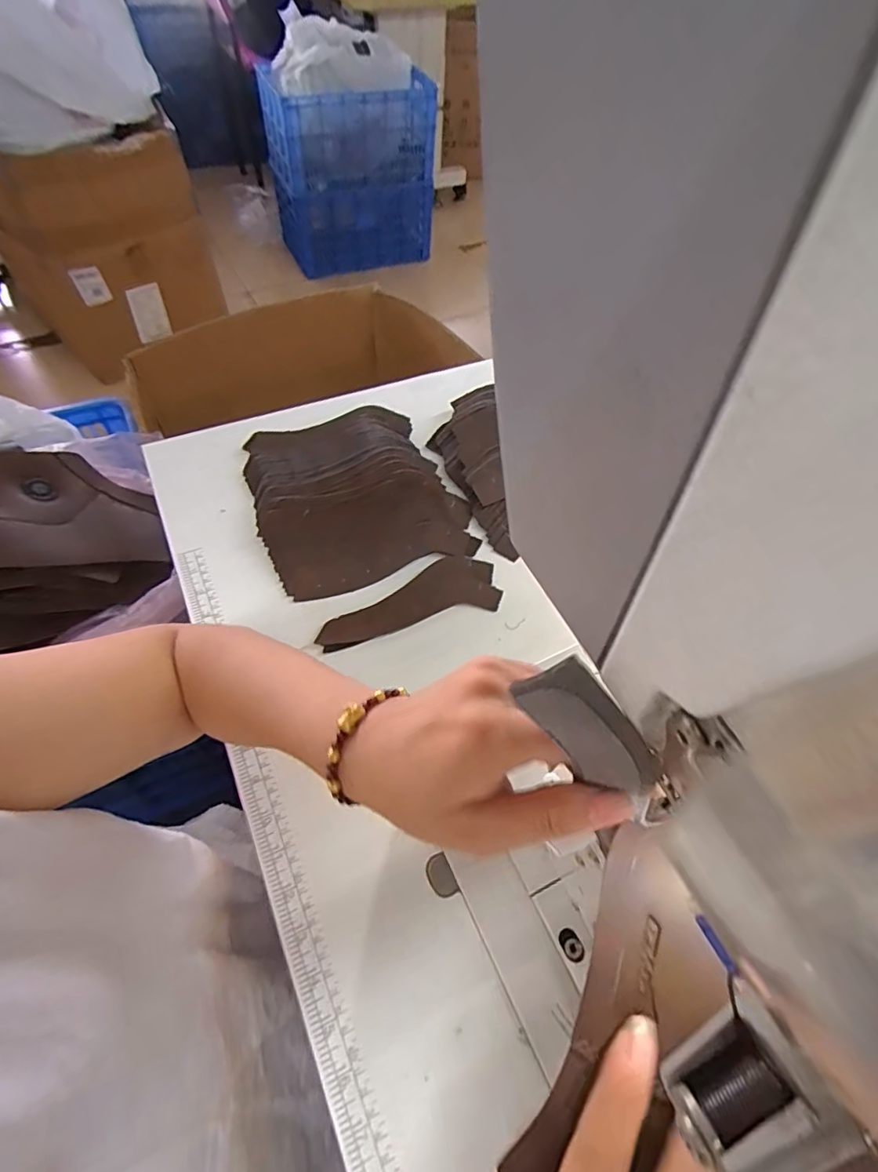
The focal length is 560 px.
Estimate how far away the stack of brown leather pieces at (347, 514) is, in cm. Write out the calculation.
Edges: (269, 558), (464, 501)
Actual size ≈ 20.0 cm
Apparent size = sqrt((464 - 269)^2 + (558 - 501)^2) = 203 px
Depth = focal length * actual size / apparent size = 560 * 20.0 / 203 = 55.2 cm
